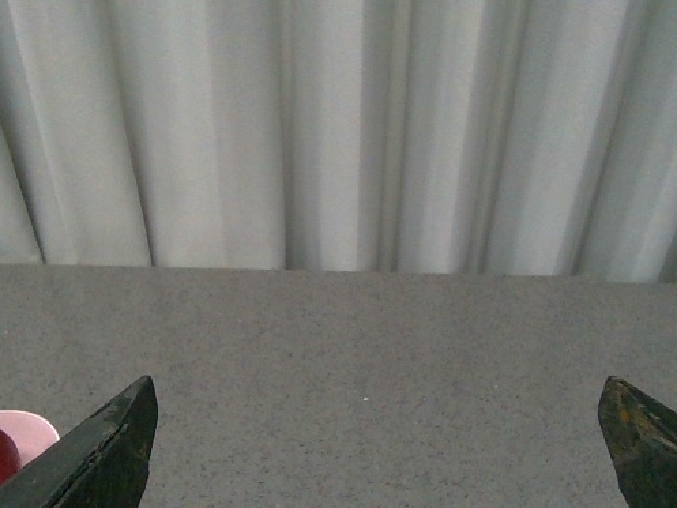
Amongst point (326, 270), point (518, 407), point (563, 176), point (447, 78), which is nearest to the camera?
point (518, 407)

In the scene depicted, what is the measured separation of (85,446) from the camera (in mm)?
77

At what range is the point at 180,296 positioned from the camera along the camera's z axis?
2.086ft

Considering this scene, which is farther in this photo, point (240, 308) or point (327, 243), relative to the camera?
point (327, 243)

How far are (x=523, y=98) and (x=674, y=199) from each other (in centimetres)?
21.5

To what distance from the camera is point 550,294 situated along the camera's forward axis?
2.156 feet

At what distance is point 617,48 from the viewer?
570 millimetres

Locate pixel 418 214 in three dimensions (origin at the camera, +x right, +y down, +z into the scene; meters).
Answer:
(0.102, -0.050, 0.697)

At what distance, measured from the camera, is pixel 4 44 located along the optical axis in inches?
22.32

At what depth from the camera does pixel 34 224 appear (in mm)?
678

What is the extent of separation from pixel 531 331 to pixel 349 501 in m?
0.29

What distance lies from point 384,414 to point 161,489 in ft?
0.64

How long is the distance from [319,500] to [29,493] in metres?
0.37

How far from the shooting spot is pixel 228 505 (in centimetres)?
39.6

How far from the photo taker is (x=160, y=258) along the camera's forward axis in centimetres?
70.8

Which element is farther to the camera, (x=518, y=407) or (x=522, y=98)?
(x=522, y=98)

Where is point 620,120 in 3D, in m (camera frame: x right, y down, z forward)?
(0.335, -0.158, 0.654)

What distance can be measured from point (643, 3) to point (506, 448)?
474 millimetres

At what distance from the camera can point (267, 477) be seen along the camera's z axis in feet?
1.38

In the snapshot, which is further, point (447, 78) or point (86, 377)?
point (447, 78)

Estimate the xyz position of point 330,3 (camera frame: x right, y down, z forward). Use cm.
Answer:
(-0.8, -25.3, 55.3)

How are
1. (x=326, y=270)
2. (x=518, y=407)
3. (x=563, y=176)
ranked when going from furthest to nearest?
(x=326, y=270), (x=563, y=176), (x=518, y=407)
